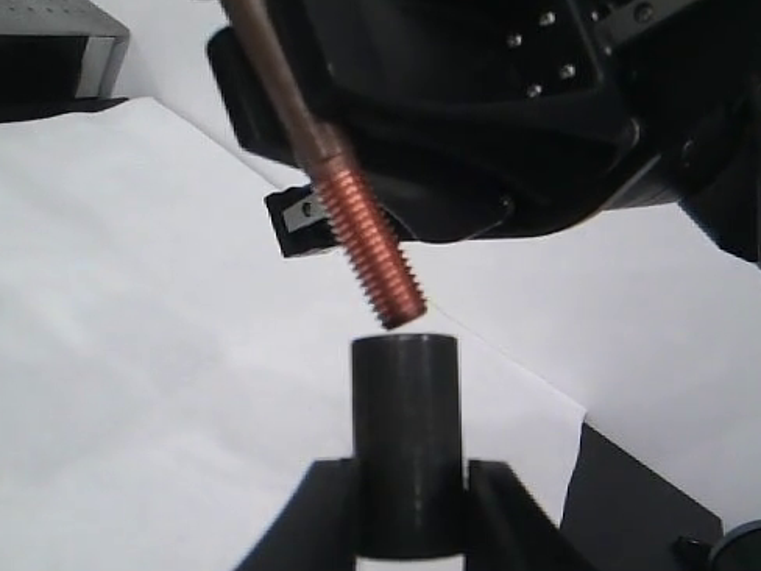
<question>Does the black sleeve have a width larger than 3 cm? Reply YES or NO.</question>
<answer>NO</answer>
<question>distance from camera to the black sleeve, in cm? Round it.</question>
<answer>~12 cm</answer>
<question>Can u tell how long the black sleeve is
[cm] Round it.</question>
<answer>~3 cm</answer>
